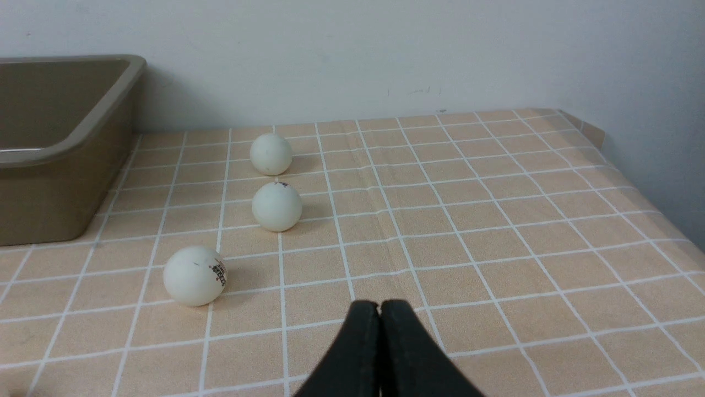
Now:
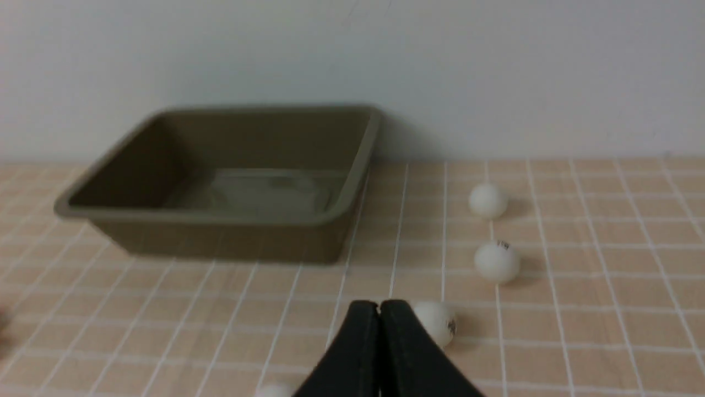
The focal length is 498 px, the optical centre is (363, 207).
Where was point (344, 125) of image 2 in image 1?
[98, 87]
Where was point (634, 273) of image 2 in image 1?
[415, 206]
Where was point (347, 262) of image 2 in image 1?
[98, 235]
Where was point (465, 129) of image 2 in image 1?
[246, 92]
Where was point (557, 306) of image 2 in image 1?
[342, 245]
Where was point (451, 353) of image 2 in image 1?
[224, 307]
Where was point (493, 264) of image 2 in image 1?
[270, 207]
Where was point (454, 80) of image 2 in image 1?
[224, 34]
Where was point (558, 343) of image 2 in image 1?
[343, 278]
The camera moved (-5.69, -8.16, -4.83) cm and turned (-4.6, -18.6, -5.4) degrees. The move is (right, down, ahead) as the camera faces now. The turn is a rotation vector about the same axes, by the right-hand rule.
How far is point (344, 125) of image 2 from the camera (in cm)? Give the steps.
Same point in image 1: (98, 87)
Lens distortion: small
With the camera's turn undone = (98, 87) rotated by (4.6, 18.6, 5.4) degrees = (289, 43)
Shift in y = 43 - 125 = -82 px
Pixels from centre = 43 - 207 = -164 px
Depth = (focal length * move down - pixels from centre * move ahead) / shift = (498 * (-8.16) - (-164) * (-4.83)) / (-82) = (-4063.68 - 792.12) / (-82) = -4855.8 / (-82) = 59.2 cm
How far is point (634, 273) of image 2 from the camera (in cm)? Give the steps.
Same point in image 1: (415, 206)
Lens distortion: small
With the camera's turn undone = (415, 206) rotated by (4.6, 18.6, 5.4) degrees = (593, 177)
Shift in y = 177 - 273 = -96 px
Pixels from centre = 177 - 207 = -30 px
Depth = (focal length * move down - pixels from centre * move ahead) / shift = (498 * (-8.16) - (-30) * (-4.83)) / (-96) = (-4063.68 - 144.9) / (-96) = -4208.58 / (-96) = 43.8 cm
